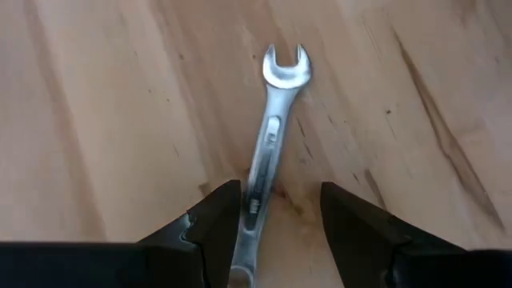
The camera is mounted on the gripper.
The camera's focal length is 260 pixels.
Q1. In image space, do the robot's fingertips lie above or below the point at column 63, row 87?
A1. below

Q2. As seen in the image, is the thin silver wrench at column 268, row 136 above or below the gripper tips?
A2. above

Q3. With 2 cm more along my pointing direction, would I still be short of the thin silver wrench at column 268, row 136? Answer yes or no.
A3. no

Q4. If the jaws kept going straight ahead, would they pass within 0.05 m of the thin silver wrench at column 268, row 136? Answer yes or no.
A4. yes

